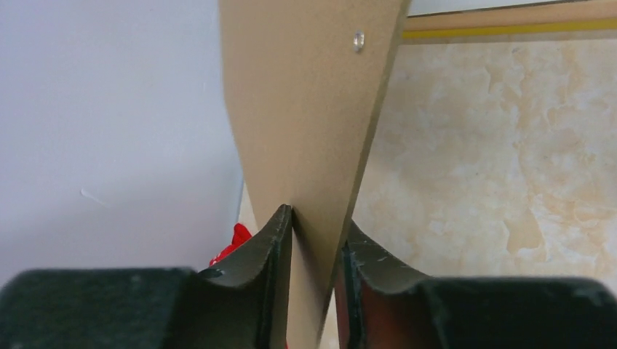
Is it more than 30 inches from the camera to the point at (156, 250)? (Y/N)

N

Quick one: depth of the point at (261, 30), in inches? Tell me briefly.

It's about 7.0 inches away.

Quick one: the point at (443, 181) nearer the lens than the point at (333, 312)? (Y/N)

Y

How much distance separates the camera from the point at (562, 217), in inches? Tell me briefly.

Close to 10.1 inches.

